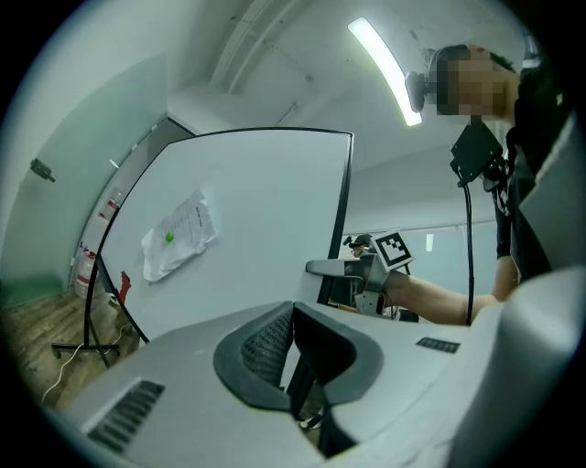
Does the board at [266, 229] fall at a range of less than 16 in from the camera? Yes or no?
Yes.
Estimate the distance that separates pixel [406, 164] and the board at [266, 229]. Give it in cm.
The distance is about 290.0 cm.
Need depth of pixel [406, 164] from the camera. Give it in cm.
The camera is 192.2 cm from pixel [406, 164].
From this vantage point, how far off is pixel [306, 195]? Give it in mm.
Pixel [306, 195] sits about 325 mm away.
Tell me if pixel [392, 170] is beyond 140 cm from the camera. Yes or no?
Yes.
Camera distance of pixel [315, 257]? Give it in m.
It's roughly 0.270 m from the lens.
